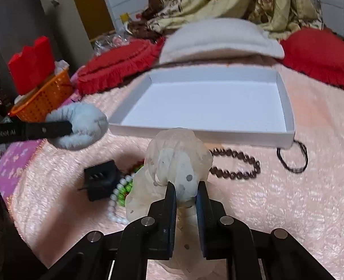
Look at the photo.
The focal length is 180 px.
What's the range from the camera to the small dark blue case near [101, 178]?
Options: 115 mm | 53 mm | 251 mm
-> 251 mm
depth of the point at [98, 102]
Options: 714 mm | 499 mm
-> 499 mm
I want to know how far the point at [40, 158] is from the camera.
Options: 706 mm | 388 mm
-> 388 mm
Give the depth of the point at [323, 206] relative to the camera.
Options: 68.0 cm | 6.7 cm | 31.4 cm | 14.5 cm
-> 14.5 cm
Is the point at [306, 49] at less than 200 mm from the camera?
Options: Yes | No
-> No
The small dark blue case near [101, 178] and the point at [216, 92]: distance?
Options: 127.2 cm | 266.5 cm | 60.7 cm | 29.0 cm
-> 29.0 cm
